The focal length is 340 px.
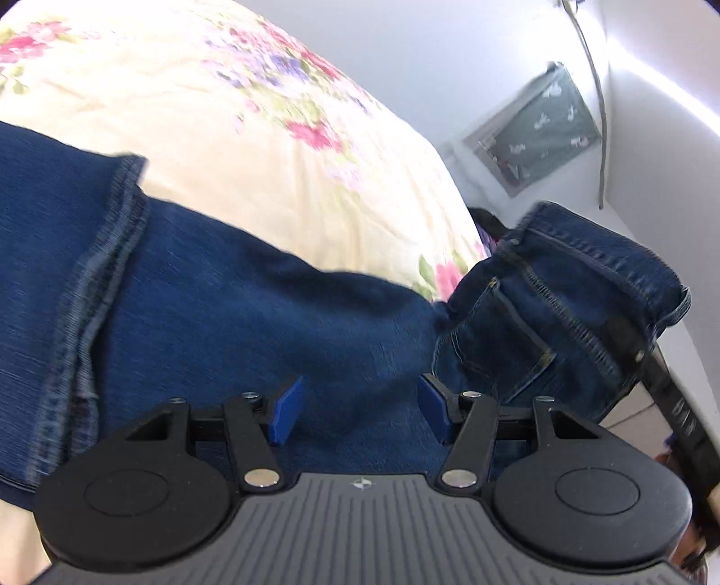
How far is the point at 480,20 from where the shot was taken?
1469 millimetres

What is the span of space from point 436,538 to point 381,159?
24.67 inches

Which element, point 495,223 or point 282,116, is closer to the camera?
point 282,116

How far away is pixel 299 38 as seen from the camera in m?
1.468

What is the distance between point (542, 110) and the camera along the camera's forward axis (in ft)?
6.610

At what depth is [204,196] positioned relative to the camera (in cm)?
24.9

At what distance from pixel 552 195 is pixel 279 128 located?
3112 mm

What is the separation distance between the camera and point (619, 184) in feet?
7.746

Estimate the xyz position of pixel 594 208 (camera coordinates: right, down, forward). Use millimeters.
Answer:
(2486, -962, 2853)

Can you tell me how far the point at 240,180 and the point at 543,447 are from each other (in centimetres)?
32.1

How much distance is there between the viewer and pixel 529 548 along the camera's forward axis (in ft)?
0.127

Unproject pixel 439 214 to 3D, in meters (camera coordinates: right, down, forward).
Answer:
(0.155, -0.165, 0.636)

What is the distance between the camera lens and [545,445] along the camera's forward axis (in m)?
0.066

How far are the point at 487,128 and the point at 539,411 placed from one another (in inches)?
103.78

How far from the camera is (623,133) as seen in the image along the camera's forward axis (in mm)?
1949

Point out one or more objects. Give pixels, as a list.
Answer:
- jeans (252, 315)

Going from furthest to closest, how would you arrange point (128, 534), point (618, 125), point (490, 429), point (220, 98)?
point (618, 125) → point (220, 98) → point (490, 429) → point (128, 534)

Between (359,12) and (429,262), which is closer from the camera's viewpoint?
(429,262)
